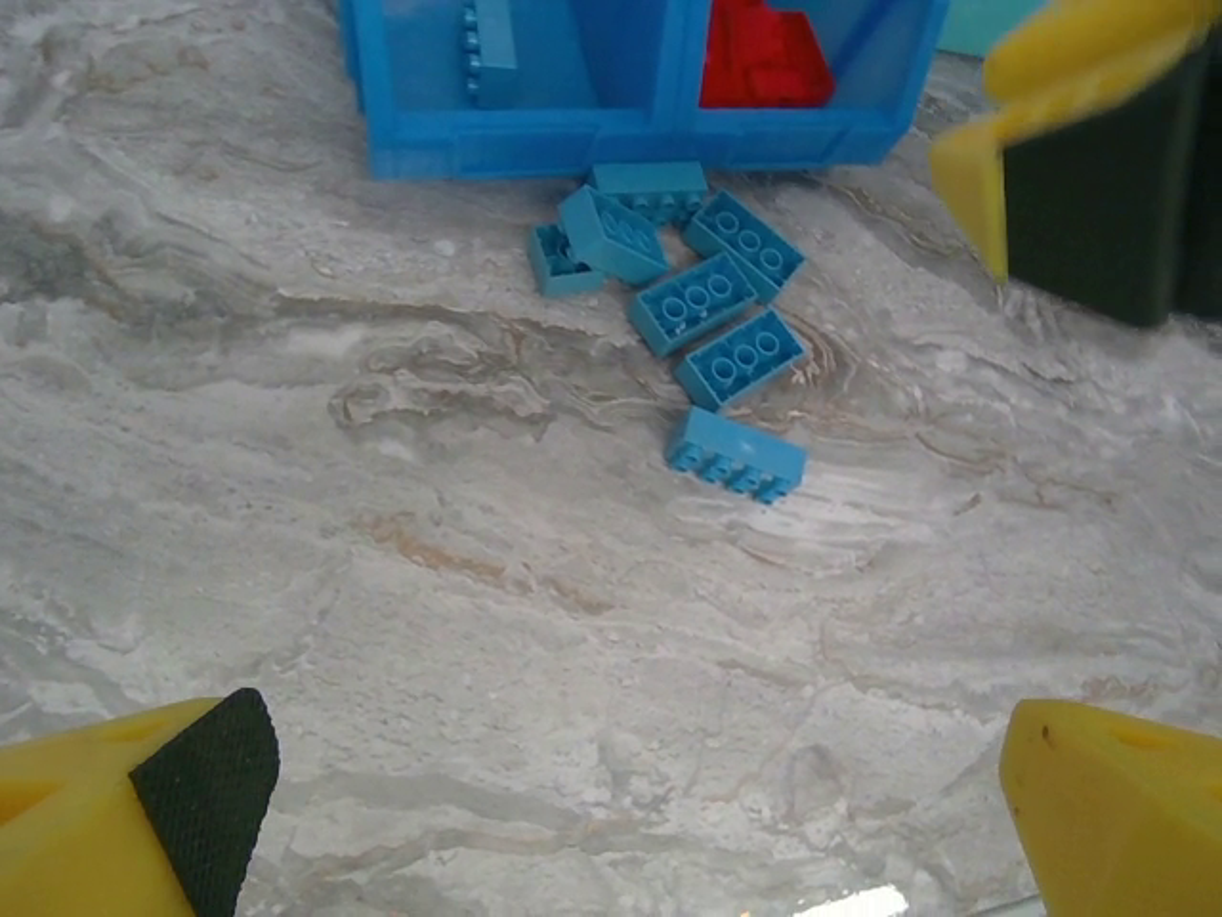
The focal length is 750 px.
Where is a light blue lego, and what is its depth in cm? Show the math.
Pixel: (697, 300)
Edges: (675, 275), (707, 333)
Apparent span = sqrt((707 - 675)**2 + (333 - 275)**2) = 66 px
Actual span ~ 3.7 cm
Distance = focal length * actual span / apparent span = 750 * 3.7 / 66 = 42.0 cm
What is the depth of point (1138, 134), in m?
0.15
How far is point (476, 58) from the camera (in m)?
0.40
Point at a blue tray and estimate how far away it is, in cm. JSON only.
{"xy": [608, 67], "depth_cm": 42.1}
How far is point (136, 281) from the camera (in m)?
0.35
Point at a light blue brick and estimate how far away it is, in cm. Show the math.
Pixel: (722, 228)
Edges: (699, 211), (786, 282)
Apparent span = sqrt((786 - 699)**2 + (282 - 211)**2) = 112 px
Actual span ~ 6.4 cm
Distance = focal length * actual span / apparent span = 750 * 6.4 / 112 = 42.9 cm
